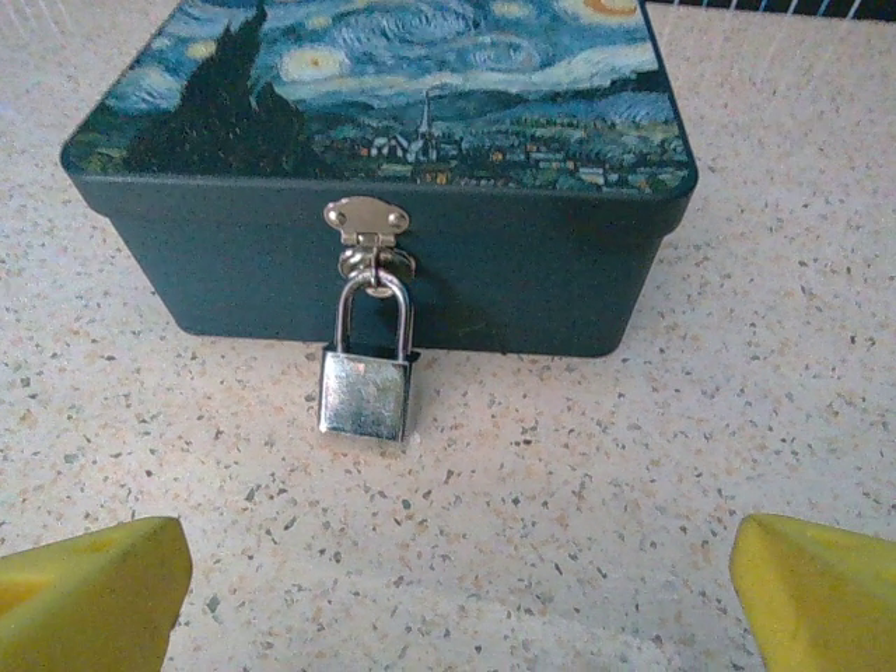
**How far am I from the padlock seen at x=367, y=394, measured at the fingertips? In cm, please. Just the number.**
7.9

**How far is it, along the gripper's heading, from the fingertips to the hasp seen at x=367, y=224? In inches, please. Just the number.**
3.1

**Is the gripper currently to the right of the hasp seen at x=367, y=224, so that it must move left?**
yes

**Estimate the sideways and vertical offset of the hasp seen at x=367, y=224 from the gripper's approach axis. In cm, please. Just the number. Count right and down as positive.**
(-2.4, -3.5)

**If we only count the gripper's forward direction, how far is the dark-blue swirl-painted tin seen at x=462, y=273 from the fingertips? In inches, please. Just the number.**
3.5

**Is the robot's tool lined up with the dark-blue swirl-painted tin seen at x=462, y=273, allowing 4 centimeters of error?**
yes

